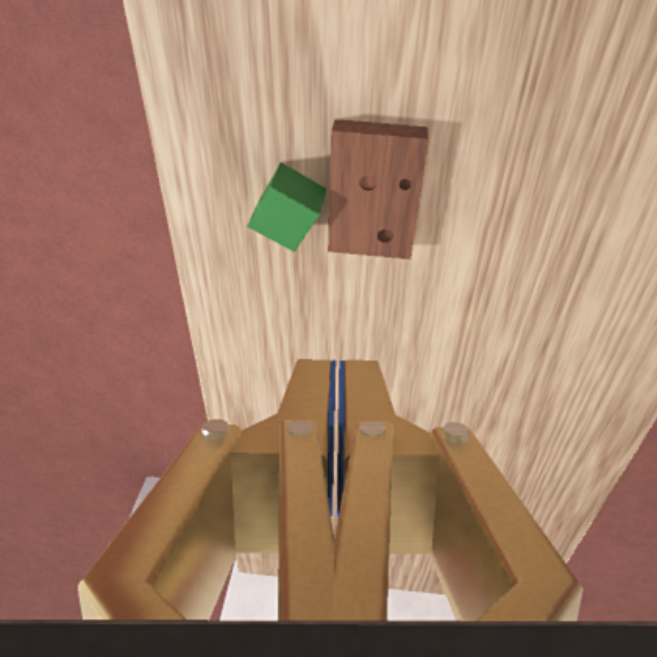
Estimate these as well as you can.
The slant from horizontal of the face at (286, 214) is 0°.
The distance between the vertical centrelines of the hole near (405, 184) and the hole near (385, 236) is 50mm.
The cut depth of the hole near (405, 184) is 5mm.
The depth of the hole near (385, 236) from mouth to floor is 7mm.
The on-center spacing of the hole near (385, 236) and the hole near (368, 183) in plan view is 50mm.
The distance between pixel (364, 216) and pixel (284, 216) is 65mm.
